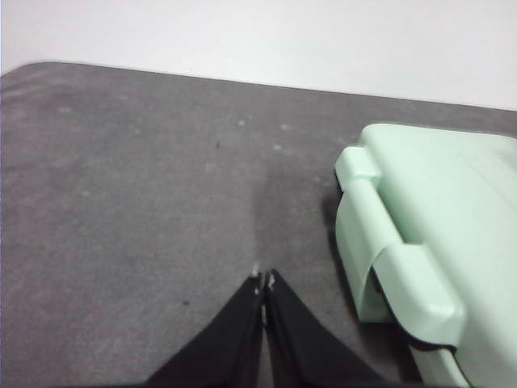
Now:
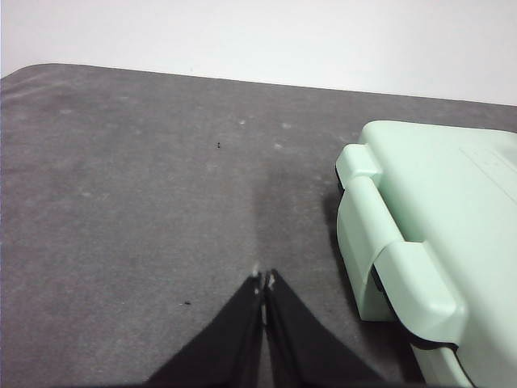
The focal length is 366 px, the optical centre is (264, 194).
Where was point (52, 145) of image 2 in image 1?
[51, 143]
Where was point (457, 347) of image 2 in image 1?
[456, 349]
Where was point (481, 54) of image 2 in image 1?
[480, 58]
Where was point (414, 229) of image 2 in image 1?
[413, 232]
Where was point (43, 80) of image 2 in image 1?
[42, 78]
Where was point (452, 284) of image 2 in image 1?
[451, 286]
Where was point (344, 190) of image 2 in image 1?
[343, 192]
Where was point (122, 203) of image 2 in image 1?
[121, 202]
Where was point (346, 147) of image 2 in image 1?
[345, 149]
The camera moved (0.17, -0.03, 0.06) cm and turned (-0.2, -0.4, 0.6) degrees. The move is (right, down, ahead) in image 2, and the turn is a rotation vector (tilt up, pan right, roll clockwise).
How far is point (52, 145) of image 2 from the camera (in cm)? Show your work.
Match in image 1: (51, 143)
Lens distortion: small
With the camera's turn undone = (51, 143) rotated by (0.2, 0.4, -0.6) degrees = (54, 144)
Disparity in x = 54 - 52 = 2 px, too small to triangulate
Estimated depth ≈ 41.4 cm
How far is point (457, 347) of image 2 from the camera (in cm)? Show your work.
Match in image 1: (456, 349)
Lens distortion: small
With the camera's turn undone = (456, 349) rotated by (0.2, 0.4, -0.6) degrees = (461, 346)
Disparity in x = 461 - 457 = 4 px, too small to triangulate
Estimated depth ≈ 17.6 cm
